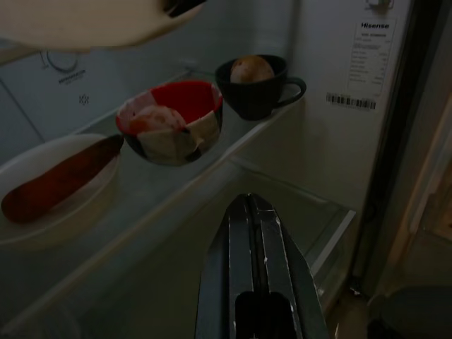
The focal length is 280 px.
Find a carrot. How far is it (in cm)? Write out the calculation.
Location: (29, 201)
Endpoints: (56, 164), (73, 193)
Size in the image = sqrt((73 - 56)^2 + (193 - 164)^2) = 34 px
Actual size ≈ 3.3 cm
Depth = focal length * actual size / size in the image = 280 * 3.3 / 34 = 27.2 cm
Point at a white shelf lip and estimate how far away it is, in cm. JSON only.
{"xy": [69, 282], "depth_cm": 22.9}
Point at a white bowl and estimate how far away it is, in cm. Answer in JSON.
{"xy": [75, 213], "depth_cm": 23.1}
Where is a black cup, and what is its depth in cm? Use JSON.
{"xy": [253, 100], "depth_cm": 35.7}
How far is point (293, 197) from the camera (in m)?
0.55
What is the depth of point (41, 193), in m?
0.27
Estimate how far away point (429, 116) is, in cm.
33.3
